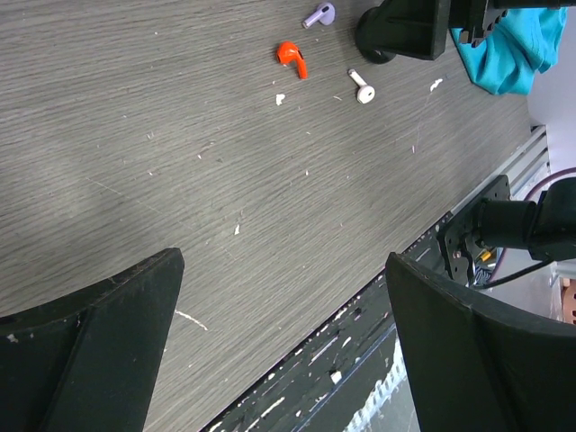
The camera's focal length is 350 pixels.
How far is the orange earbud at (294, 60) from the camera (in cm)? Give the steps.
True size ≈ 3.0 cm
Edges: (279, 45), (307, 73)
Apparent size = sqrt((307 - 279)^2 + (73 - 45)^2) = 40 px
Depth = focal length * true size / apparent size = 350 * 3.0 / 40 = 26.2 cm
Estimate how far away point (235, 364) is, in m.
0.26
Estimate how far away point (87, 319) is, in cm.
7.9
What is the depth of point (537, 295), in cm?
65.7
